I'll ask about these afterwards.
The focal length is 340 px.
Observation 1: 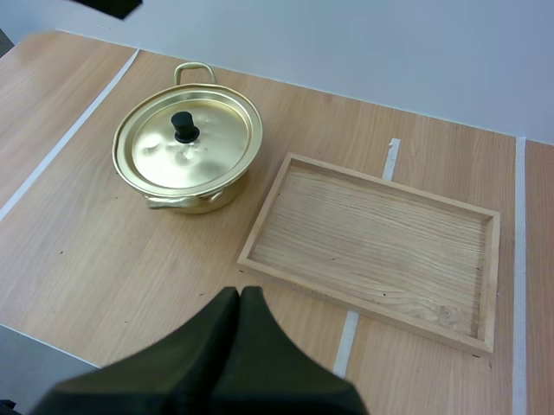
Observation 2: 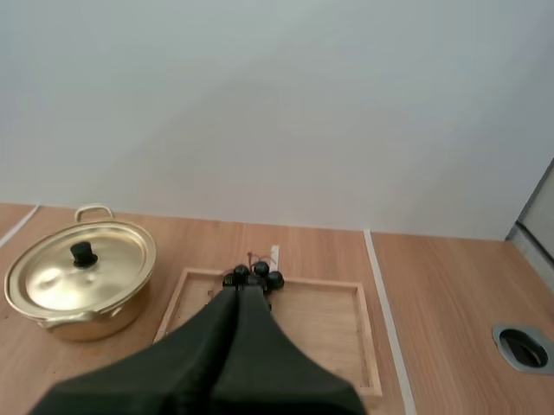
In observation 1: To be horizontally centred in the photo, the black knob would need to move right.
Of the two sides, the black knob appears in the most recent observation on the left.
